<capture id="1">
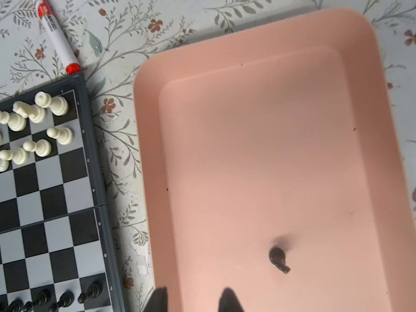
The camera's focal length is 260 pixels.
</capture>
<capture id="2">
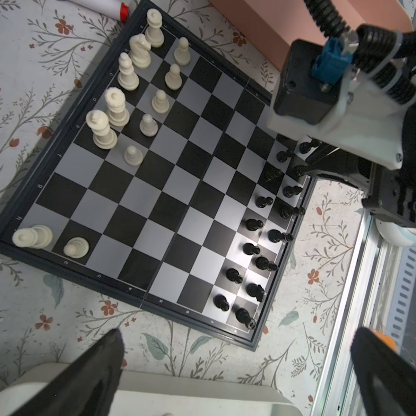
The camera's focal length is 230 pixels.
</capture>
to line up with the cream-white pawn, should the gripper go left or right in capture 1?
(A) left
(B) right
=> A
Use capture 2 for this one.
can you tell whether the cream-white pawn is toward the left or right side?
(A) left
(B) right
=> A
